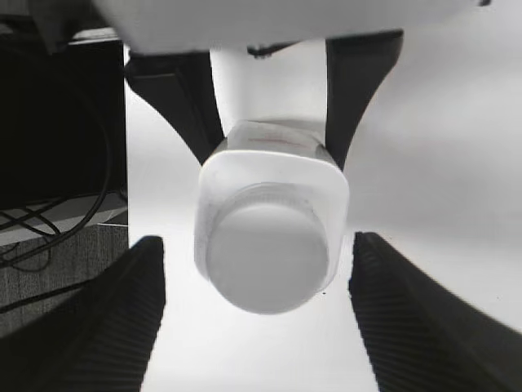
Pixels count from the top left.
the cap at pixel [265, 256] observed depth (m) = 0.123
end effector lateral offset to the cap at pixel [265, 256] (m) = right by 0.002
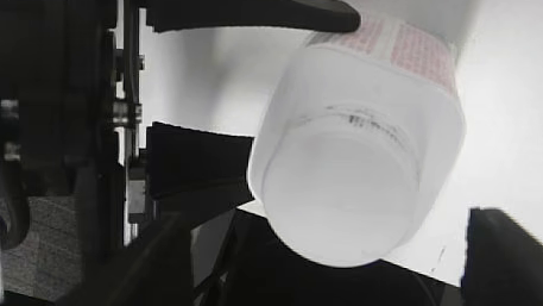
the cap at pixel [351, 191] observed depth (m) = 0.141
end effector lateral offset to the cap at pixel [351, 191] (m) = right by 0.006
